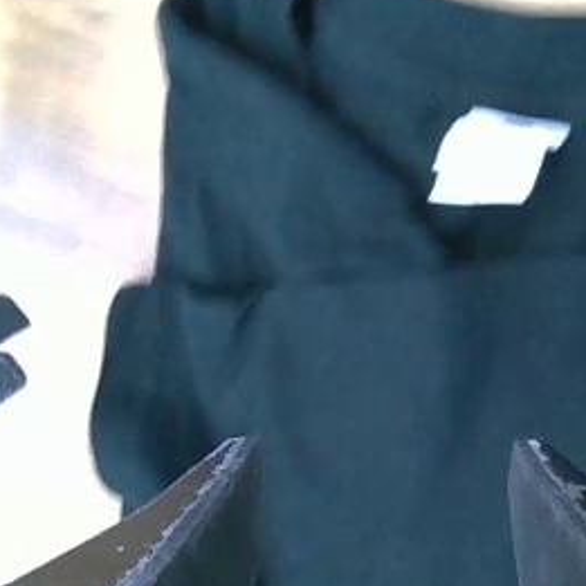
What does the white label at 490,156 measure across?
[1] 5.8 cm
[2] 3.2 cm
2

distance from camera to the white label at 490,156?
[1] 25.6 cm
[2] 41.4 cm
1

